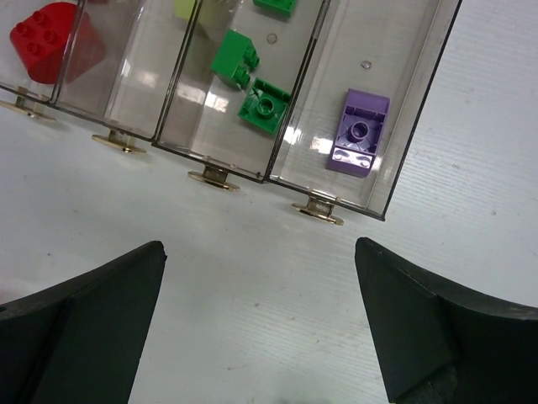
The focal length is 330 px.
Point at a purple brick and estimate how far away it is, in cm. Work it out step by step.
Position in the image: (354, 151)
Endpoints: (348, 173), (369, 93)
Size in the image = √((369 − 348)² + (173 − 93)²) = 83 px
True size ≈ 6.0 cm
Distance from the camera = focal length × true size / size in the image = 330 × 6.0 / 83 = 23.9 cm
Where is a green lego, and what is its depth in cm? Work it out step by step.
Position in the image: (266, 103)
Endpoints: (256, 126), (276, 86)
Size in the image = √((276 − 256)² + (126 − 86)²) = 45 px
True size ≈ 3.2 cm
Distance from the camera = focal length × true size / size in the image = 330 × 3.2 / 45 = 23.5 cm
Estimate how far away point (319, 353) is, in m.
0.278
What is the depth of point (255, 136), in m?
0.273
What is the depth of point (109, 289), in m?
0.100
